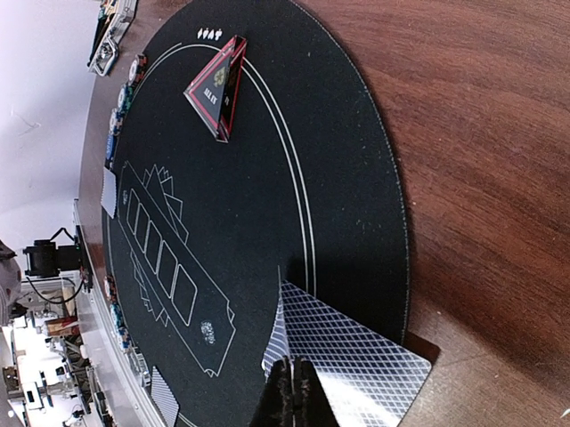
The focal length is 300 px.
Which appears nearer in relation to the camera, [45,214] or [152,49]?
[152,49]

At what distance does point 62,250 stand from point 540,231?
2.567 feet

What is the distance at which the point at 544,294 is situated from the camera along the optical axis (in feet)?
0.246

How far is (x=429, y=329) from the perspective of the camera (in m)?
0.105

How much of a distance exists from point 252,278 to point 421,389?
0.359 ft

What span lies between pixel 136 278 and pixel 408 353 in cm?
31.3

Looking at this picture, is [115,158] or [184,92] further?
[115,158]

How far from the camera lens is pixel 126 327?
374 millimetres

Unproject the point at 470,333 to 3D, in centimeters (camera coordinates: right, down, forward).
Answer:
(6.8, 4.6, 9.3)

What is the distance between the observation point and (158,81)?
270mm

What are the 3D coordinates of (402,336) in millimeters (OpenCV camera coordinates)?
(46, 51, 110)

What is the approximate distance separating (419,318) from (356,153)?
73 mm

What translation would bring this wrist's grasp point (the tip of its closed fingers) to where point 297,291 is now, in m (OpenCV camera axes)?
(0.002, -0.015, 0.053)

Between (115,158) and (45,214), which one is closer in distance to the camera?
(115,158)

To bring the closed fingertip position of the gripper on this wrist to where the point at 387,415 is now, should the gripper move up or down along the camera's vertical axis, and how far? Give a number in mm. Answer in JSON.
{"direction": "down", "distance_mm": 39}

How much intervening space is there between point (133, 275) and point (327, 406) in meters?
0.331

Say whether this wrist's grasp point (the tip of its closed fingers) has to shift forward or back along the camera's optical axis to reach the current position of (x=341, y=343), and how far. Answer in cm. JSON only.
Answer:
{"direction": "forward", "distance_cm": 3.4}

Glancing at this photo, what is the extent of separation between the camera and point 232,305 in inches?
7.34

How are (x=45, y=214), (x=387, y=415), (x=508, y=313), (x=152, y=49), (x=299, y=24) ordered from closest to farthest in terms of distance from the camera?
(x=508, y=313) → (x=387, y=415) → (x=299, y=24) → (x=152, y=49) → (x=45, y=214)

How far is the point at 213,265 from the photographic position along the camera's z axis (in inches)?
7.91

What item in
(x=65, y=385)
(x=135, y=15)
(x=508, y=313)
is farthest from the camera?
(x=65, y=385)

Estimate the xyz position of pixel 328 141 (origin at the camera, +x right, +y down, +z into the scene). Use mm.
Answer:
(18, -31, 134)

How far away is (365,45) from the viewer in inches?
4.72

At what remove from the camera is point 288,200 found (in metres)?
0.152

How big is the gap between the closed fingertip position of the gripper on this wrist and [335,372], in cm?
4.6

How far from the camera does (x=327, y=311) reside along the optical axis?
13.2 centimetres
